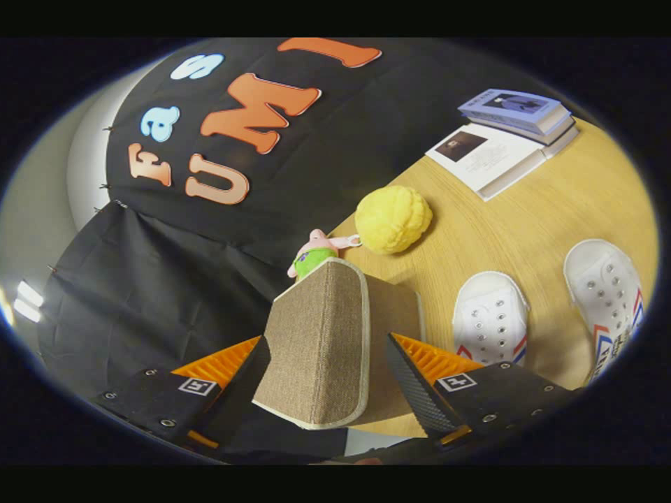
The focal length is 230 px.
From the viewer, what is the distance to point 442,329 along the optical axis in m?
0.263

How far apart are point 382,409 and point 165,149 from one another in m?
1.059

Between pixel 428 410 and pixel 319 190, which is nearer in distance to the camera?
pixel 428 410

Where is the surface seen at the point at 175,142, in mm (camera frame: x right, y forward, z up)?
(-595, 613, 485)

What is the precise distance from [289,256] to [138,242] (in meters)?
0.806

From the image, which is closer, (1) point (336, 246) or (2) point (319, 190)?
(1) point (336, 246)

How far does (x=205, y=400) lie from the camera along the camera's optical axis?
0.056 m

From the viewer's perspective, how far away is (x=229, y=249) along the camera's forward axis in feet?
3.586

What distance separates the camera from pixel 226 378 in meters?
0.081

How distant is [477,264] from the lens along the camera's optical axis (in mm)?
274

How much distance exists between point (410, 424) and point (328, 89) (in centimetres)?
88.8

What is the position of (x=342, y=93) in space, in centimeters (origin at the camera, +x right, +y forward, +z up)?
(2.6, 53.2, 54.6)

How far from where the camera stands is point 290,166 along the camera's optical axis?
29.84 inches

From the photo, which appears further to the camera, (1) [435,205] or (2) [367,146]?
(2) [367,146]

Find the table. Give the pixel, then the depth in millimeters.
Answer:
(502, 224), 264 millimeters

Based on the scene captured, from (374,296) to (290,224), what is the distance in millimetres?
800

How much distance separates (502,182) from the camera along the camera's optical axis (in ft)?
0.913

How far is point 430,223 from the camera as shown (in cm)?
41.0
